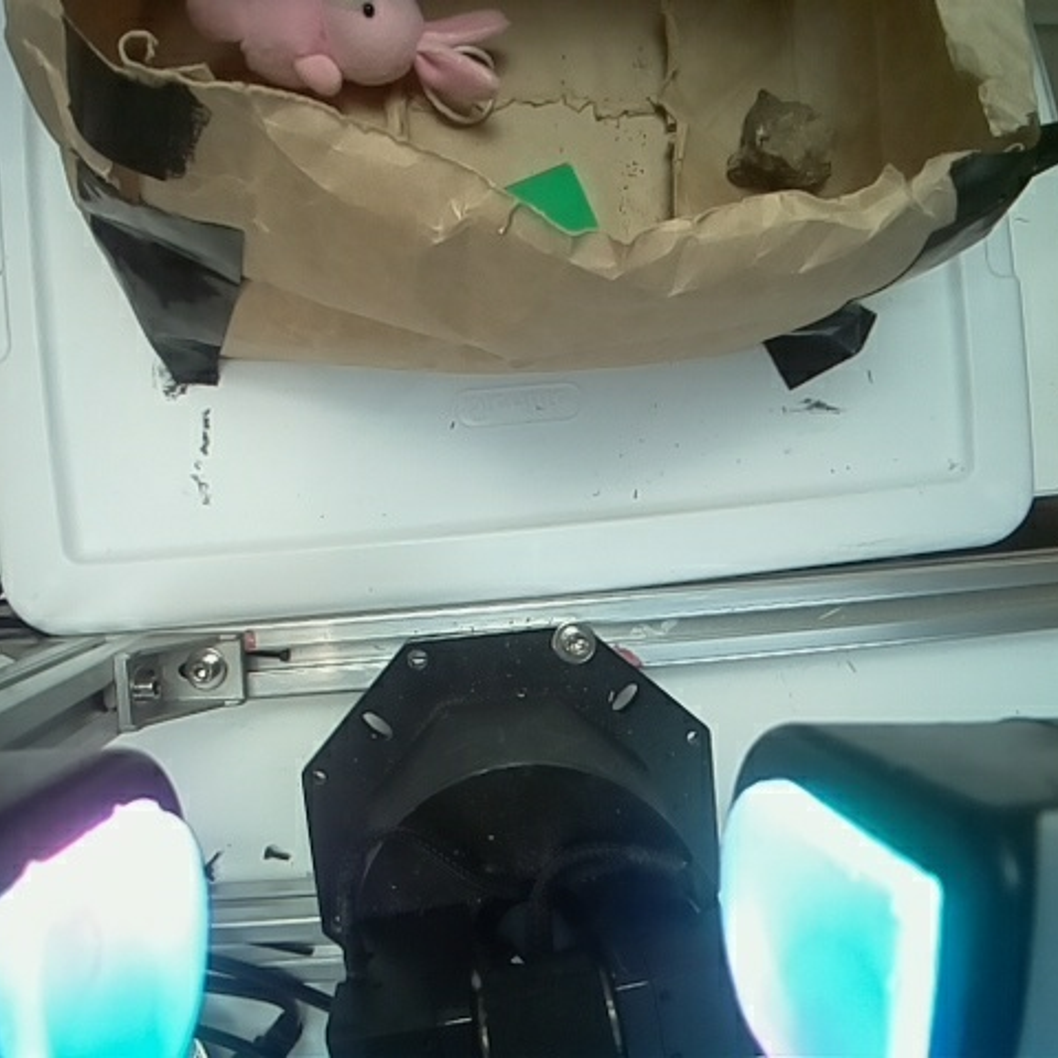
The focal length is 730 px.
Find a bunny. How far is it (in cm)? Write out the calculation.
Location: (342, 38)
Edges: (207, 38), (489, 57)
Apparent size = √((489 − 207)² + (57 − 38)²) = 283 px
Real size ≈ 10.5 cm
Depth = focal length × real size ÷ apparent size = 730 × 10.5 ÷ 283 = 27.1 cm
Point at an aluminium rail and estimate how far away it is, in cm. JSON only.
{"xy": [344, 655], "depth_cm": 30.1}
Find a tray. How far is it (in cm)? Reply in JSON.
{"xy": [494, 474], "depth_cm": 28.7}
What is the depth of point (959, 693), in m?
0.299
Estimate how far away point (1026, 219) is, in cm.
28.3
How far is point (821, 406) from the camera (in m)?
0.283
